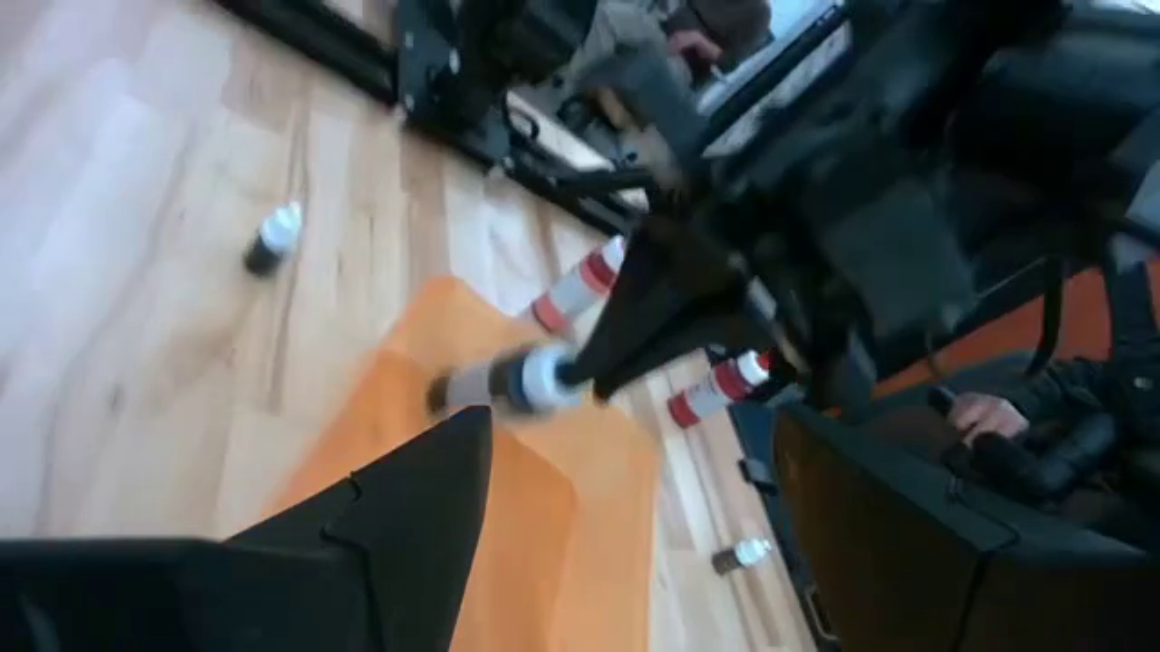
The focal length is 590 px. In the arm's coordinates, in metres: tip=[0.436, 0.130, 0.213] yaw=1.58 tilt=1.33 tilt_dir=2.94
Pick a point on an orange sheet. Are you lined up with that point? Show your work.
Orange sheet: at (557, 585)
Where the gripper would land if it went straight down: below the picture
Gap right in the picture ≈ 0.145 m
Gap up in the picture ≈ 0.112 m
Picture right, in the arm's axes = (cos(yaw), sin(yaw)) = (cos(1.58), sin(1.58)) = (-0.009, 1.000)
Picture up, in the arm's axes = (-sin(yaw), cos(yaw)) = (-1.000, -0.009)
Move = gap right * picture right + gap up * picture up = 0.145 * (-0.009, 1.000) + 0.112 * (-1.000, -0.009) = (-0.113, 0.144) m
Goal = tip + move = (0.436, 0.130) + (-0.113, 0.144) = (0.323, 0.274) m
Length of the move = sqrt((-0.113)^2 + 0.144^2) = 0.183 m
Lined up (within 0.02 m)? 0.183 >= 0.02, so no
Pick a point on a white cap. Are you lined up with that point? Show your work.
White cap: at (280, 232)
Where the gripper would land if it went straight down: below the picture
Gap right in the picture ≈ -0.090 m
Gap up in the picture ≈ 0.205 m
Picture right, in the arm's axes = (cos(yaw), sin(yaw)) = (cos(1.58), sin(1.58)) = (-0.009, 1.000)
Picture up, in the arm's axes = (-sin(yaw), cos(yaw)) = (-1.000, -0.009)
Move = gap right * picture right + gap up * picture up = -0.090 * (-0.009, 1.000) + 0.205 * (-1.000, -0.009) = (-0.204, -0.092) m
Goal = tip + move = (0.436, 0.130) + (-0.204, -0.092) = (0.232, 0.038) m
Length of the move = sqrt((-0.204)^2 + (-0.092)^2) = 0.224 m
Lined up (within 0.02 m)? 0.224 >= 0.02, so no
